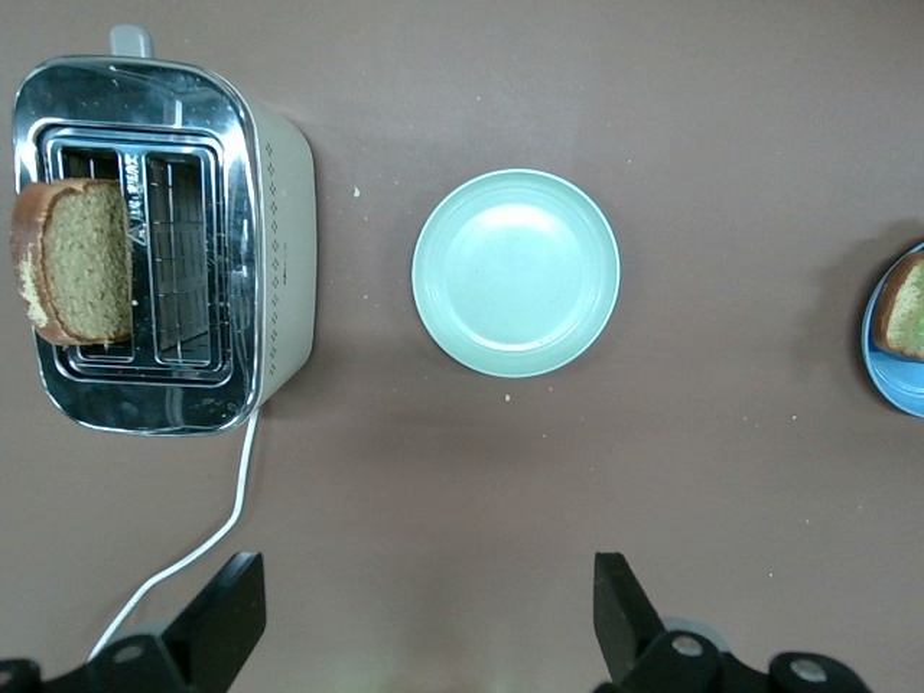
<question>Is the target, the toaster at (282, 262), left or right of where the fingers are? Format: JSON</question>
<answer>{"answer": "left"}</answer>
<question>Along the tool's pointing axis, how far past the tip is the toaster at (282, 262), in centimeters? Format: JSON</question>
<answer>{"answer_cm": 26}</answer>
